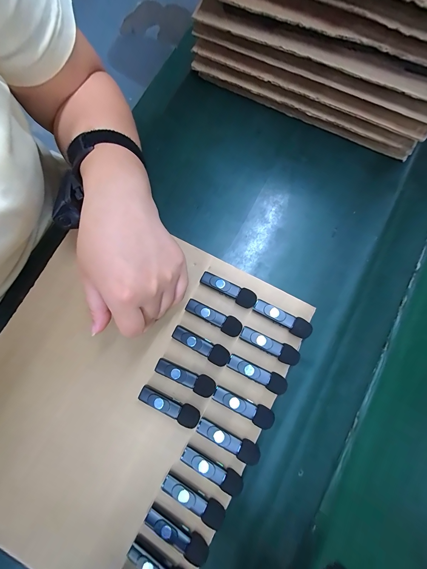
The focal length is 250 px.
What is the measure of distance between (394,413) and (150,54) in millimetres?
1960

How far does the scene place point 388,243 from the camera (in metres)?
0.303

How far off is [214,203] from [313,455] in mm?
299

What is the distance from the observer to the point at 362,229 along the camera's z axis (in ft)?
1.000

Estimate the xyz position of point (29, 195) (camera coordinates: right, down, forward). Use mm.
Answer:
(-164, -79, 224)

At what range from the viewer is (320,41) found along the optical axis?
0.255 metres

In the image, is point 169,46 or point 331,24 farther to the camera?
point 169,46

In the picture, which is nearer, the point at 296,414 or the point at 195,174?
the point at 296,414

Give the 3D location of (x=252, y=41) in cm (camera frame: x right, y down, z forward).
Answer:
(4.3, -26.8, 27.8)

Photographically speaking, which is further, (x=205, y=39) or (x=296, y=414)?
(x=205, y=39)

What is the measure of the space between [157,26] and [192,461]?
1.780 meters

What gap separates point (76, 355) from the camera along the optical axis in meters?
0.271

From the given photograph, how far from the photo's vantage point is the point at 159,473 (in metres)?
0.254

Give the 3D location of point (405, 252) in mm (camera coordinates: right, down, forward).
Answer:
(233, -38, 306)

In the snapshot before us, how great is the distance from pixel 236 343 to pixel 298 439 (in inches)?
4.51

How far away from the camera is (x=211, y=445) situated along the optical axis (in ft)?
0.833

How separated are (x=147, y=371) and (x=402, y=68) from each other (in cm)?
39.7

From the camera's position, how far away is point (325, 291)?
0.288 m

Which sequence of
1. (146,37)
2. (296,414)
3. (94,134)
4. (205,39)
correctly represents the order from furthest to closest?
(146,37) → (205,39) → (296,414) → (94,134)

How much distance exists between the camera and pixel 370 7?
22.0 cm

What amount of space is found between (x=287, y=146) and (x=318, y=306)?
21.2 cm

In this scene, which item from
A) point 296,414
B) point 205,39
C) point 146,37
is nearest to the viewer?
point 296,414

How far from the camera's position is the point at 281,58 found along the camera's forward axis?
279 mm
